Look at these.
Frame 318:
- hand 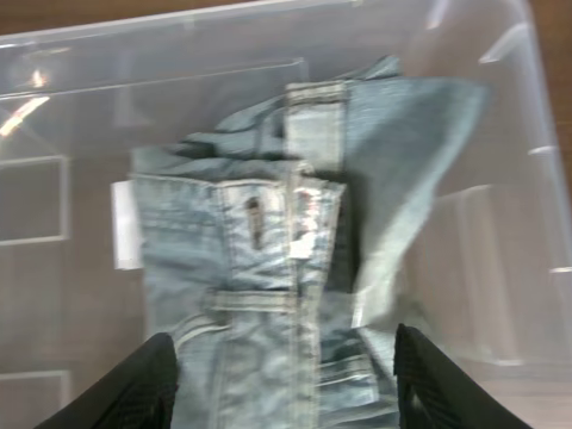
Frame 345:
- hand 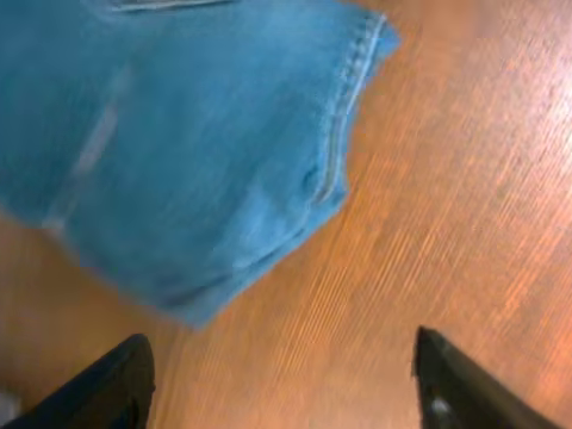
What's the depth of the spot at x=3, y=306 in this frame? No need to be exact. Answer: 32 cm.
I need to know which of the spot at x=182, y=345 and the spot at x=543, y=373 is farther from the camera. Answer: The spot at x=182, y=345.
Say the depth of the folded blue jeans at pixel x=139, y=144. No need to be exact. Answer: 26 cm.
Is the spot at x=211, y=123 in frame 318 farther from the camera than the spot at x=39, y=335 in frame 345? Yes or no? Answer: No.
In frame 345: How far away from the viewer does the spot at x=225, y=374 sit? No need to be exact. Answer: 29 cm.
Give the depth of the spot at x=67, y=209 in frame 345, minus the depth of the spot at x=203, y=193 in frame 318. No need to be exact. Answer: 5 cm.
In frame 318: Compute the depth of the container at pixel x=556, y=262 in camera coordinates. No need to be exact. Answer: 29 cm.
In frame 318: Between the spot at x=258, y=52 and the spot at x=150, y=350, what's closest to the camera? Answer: The spot at x=150, y=350.
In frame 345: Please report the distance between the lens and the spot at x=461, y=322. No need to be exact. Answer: 25 cm.
